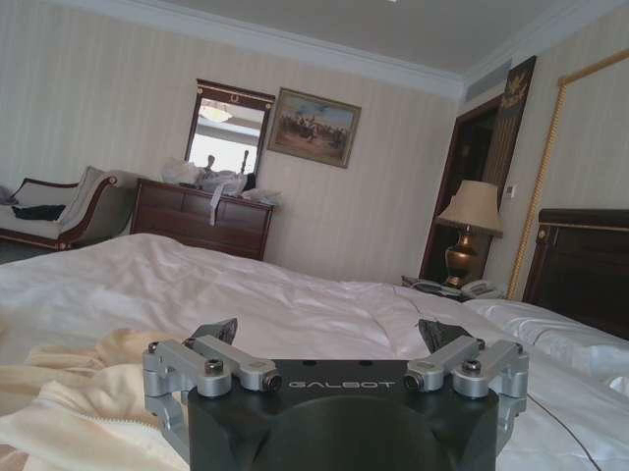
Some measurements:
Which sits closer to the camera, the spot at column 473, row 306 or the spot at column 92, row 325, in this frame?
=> the spot at column 92, row 325
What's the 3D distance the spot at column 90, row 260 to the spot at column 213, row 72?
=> 299 cm
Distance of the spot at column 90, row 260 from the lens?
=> 119 cm
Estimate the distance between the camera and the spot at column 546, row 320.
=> 155 cm
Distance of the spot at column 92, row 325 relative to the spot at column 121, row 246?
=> 84 cm
